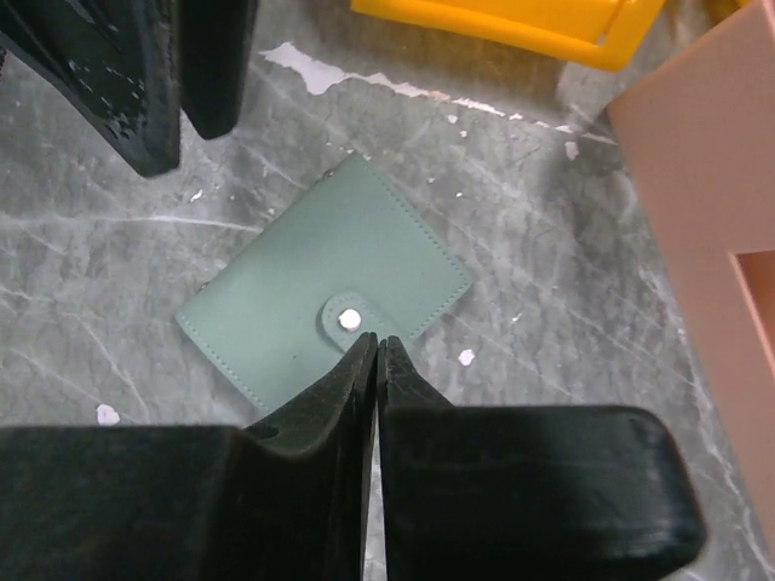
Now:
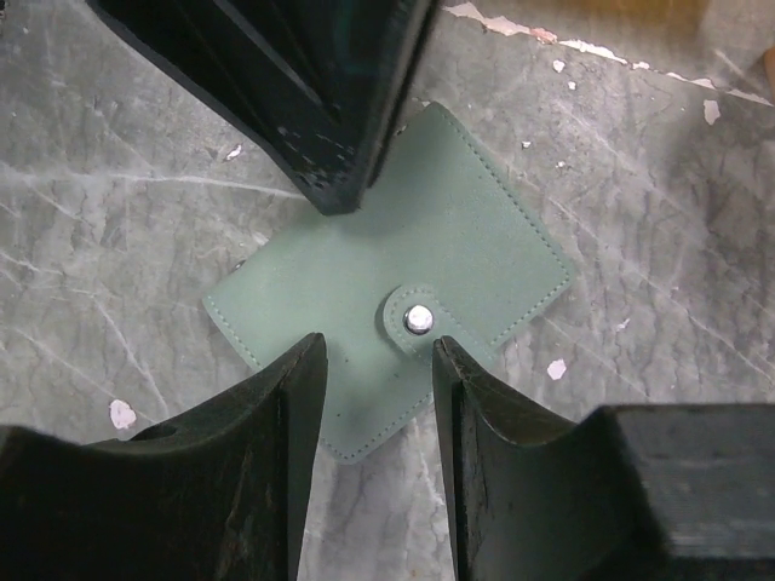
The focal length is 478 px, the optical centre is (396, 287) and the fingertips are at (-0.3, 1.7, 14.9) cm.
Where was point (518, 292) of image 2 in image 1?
[428, 296]
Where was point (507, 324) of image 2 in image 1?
[421, 322]
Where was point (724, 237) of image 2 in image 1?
[589, 246]
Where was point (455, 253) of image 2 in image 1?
[377, 268]
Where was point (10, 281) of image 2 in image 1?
[7, 309]
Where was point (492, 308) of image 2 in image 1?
[409, 309]
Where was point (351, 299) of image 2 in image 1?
[295, 308]
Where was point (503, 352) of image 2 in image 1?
[422, 346]
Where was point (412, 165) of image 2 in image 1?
[339, 200]
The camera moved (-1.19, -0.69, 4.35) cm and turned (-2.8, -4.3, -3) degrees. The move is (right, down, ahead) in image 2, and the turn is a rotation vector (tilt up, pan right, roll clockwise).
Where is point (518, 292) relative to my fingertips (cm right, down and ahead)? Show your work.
In image 1: (428, 296)
Lens distortion: small
Without the rotation = (428, 296) rotated by (2.8, 4.3, 3) degrees = (464, 275)
Shift in x = 464 − 518 = -54 px
Pixels from centre = 464 − 396 = 68 px
Depth = (focal length × move right − pixels from centre × move ahead) ÷ shift = (478 × (-1.19) − 68 × 4.35) ÷ (-54) = (-568.82 − 295.8) ÷ (-54) = -864.62 ÷ (-54) = 16.0 cm
Right of the camera = (x − centre x) × depth ÷ focal length = (518 − 396) × 16.0 ÷ 478 = 4.1 cm
Down from the camera = (y − centre y) × depth ÷ focal length = (292 − 287) × 16.0 ÷ 478 = 0.2 cm
From the fingertips = (right, down, depth) − fingertips = (4.1, 0.2, 16.0) − (-0.3, 1.7, 14.9) = (4.4, -1.5, 1.1) cm
Would the fingertips close on that exact spot? no
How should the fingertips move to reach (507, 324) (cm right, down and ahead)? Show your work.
In image 1: (421, 322)
Lens distortion: small
Without the rotation = (421, 322) rotated by (2.8, 4.3, 3) degrees = (456, 301)
Shift in x = 456 − 507 = -51 px
Pixels from centre = 456 − 396 = 60 px
Depth = (focal length × move right − pixels from centre × move ahead) ÷ shift = (478 × (-1.19) − 60 × 4.35) ÷ (-51) = (-568.82 − 261) ÷ (-51) = -829.82 ÷ (-51) = 16.3 cm
Right of the camera = (x − centre x) × depth ÷ focal length = (507 − 396) × 16.3 ÷ 478 = 3.8 cm
Down from the camera = (y − centre y) × depth ÷ focal length = (324 − 287) × 16.3 ÷ 478 = 1.3 cm
From the fingertips = (right, down, depth) − fingertips = (3.8, 1.3, 16.3) − (-0.3, 1.7, 14.9) = (4.1, -0.4, 1.4) cm
Would the fingertips close on that exact spot? maybe
